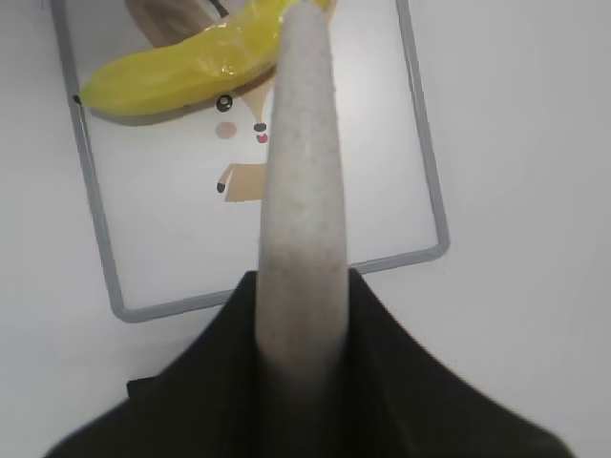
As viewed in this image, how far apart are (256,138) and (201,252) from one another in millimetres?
80

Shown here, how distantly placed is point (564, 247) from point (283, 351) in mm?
279

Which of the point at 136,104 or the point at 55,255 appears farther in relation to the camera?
the point at 55,255

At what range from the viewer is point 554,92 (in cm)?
30.6

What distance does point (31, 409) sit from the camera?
300 millimetres

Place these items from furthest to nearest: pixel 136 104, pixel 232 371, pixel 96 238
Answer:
1. pixel 96 238
2. pixel 136 104
3. pixel 232 371

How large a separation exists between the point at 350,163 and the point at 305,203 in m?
0.212

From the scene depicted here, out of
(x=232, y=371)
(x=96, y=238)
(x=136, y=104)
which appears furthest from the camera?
(x=96, y=238)

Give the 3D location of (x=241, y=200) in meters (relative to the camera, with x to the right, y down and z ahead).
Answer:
(-0.042, -0.007, 0.297)

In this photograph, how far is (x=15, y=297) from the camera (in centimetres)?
29.8

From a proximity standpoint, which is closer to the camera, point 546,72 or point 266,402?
point 266,402

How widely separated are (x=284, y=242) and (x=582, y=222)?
286mm

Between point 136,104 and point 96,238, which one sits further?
point 96,238

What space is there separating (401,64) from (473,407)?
0.268 meters

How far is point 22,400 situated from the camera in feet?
0.982

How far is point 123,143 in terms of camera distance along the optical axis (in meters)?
0.294

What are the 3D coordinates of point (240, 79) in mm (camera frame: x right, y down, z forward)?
(-40, -78, 276)

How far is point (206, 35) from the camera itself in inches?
10.48

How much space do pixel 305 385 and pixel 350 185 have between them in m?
0.219

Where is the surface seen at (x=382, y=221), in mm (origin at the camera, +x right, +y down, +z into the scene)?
(48, 7, 302)

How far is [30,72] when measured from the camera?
294 millimetres

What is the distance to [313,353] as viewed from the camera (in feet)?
0.291

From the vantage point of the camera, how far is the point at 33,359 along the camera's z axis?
0.299 m
